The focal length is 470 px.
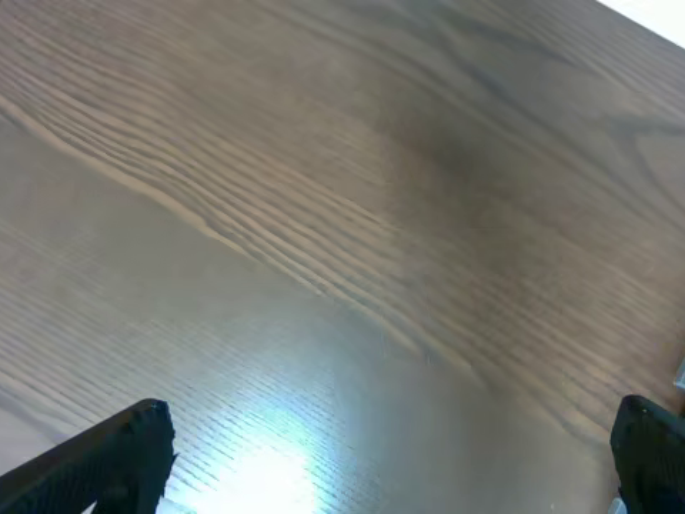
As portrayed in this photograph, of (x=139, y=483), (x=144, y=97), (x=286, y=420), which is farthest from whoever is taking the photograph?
(x=144, y=97)

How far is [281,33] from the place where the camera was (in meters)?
0.403

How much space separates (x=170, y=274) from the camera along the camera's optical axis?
1.245 ft

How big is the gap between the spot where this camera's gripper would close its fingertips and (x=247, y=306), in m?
0.292

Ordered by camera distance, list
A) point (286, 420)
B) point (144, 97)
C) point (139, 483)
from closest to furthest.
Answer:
point (139, 483)
point (286, 420)
point (144, 97)

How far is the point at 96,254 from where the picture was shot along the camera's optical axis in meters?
0.382

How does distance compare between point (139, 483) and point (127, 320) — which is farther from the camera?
point (127, 320)

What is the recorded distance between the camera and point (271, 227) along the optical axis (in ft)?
1.257

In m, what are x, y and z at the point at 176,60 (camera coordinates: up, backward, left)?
(0.165, -0.401, 0.139)

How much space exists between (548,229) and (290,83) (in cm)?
25.2

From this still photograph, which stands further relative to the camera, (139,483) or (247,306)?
(247,306)

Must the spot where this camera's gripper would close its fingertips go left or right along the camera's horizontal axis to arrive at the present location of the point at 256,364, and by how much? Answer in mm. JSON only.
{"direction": "left", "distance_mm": 74}

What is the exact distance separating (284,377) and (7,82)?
331 millimetres

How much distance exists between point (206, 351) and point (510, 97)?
13.07 inches

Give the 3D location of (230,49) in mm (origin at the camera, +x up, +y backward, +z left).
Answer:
(177, -402, 94)

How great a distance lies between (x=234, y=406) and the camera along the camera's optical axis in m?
0.367

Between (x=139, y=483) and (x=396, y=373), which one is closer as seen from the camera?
(x=139, y=483)

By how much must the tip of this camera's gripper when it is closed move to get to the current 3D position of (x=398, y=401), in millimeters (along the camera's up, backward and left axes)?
(-81, -270, -38)

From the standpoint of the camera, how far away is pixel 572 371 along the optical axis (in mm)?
366

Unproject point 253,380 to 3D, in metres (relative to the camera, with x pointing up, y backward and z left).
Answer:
(-0.097, -0.369, 0.069)

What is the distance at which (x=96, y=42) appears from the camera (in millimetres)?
404

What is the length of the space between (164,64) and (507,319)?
35.6 cm

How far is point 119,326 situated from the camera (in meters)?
0.375

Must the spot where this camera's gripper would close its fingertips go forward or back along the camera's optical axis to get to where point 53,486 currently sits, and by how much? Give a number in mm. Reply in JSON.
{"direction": "back", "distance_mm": 24}

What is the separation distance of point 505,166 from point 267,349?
9.83 inches

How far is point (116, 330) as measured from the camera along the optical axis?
1.230ft

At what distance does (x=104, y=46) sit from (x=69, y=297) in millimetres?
210
